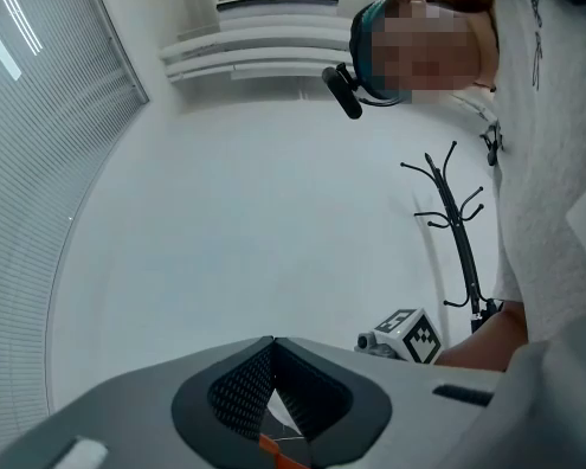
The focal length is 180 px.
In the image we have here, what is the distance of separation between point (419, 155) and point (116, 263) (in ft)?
6.64

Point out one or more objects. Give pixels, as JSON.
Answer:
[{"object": "coat stand", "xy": [456, 236]}]

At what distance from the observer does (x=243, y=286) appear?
0.70 metres

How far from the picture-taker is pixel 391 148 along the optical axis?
3.573ft

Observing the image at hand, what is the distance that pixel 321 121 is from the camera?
1195 mm

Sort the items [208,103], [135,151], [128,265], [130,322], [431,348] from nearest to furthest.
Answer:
[431,348] → [130,322] → [128,265] → [135,151] → [208,103]

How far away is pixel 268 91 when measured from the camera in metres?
1.44

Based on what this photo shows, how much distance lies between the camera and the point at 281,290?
27.21 inches

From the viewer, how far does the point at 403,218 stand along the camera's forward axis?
0.84 meters

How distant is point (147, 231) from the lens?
80.4 centimetres

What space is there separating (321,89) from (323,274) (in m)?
1.72

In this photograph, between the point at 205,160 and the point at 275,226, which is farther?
the point at 205,160

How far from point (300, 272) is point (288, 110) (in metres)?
1.25

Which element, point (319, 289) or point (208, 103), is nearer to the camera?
point (319, 289)

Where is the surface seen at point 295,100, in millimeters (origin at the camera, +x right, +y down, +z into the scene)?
(40, -1144, 1351)

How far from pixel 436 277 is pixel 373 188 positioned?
0.54 meters

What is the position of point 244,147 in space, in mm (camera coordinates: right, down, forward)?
(-298, -560, 1064)

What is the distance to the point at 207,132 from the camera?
3.833 ft
